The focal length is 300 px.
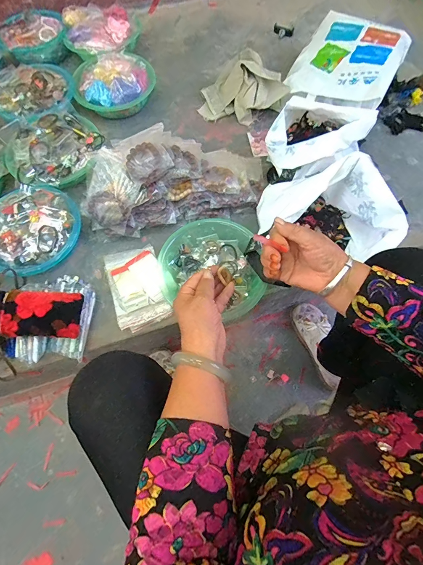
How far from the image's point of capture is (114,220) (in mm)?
712

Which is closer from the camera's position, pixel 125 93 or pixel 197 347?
pixel 197 347

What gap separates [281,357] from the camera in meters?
0.828

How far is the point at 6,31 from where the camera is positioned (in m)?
0.960

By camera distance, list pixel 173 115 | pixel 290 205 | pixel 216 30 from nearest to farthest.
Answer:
pixel 290 205 → pixel 173 115 → pixel 216 30

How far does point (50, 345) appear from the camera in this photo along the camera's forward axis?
61.7cm

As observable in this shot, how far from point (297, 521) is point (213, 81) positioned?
3.602ft

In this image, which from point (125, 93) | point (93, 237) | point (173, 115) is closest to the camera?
point (93, 237)

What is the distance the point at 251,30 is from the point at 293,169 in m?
0.712

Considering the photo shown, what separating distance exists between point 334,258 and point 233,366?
20.72 inches

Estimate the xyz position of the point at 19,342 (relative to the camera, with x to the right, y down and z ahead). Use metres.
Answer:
(-0.391, 0.121, 0.610)

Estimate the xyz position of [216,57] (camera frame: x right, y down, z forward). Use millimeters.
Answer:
(18, -760, 1012)

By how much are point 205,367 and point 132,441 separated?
0.137 meters

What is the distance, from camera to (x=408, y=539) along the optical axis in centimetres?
17.3

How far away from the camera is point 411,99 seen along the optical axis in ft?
2.999

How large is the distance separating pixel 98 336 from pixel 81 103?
2.159ft

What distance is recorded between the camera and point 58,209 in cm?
67.9

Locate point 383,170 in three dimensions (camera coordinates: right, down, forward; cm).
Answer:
(48.3, -31.4, 84.2)

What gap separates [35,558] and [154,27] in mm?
1657

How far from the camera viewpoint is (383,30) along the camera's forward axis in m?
0.848

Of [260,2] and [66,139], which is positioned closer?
[66,139]

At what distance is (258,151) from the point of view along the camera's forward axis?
0.855m

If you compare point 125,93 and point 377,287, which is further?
point 125,93
